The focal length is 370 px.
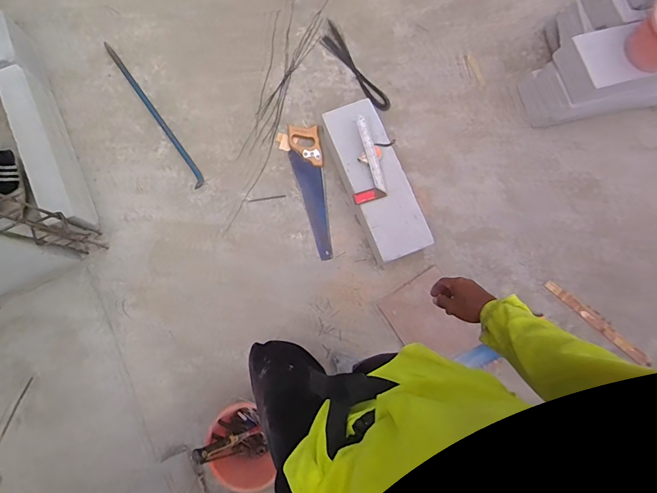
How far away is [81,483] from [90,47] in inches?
66.20

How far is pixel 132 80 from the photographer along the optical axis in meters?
1.46

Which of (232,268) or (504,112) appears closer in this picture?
(232,268)

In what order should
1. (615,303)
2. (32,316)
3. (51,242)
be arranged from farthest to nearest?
(615,303), (32,316), (51,242)

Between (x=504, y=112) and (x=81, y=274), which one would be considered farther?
(x=504, y=112)

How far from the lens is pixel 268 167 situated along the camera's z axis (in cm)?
145.5

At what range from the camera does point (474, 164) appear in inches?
59.15

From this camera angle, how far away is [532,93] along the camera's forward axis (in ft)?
4.84

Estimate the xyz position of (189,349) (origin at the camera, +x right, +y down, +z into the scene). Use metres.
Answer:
(-0.508, 0.373, 1.336)

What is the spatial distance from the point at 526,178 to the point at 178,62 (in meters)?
1.46

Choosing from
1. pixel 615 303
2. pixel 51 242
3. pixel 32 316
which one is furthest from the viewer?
pixel 615 303

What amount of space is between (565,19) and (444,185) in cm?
79.2

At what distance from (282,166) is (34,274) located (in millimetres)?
961

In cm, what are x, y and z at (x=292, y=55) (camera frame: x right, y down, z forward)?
(-15.7, -80.8, 154.4)

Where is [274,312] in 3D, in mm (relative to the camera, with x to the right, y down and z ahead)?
(-201, 238, 1368)

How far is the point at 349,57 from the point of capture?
1.56 meters

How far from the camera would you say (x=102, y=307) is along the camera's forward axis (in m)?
1.33

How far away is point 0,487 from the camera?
1.23 metres

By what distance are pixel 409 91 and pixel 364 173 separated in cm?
47.5

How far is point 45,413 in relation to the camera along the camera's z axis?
1282 millimetres

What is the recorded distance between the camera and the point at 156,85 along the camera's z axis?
4.797ft

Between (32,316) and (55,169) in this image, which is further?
(32,316)

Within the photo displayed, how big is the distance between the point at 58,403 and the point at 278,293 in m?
0.88
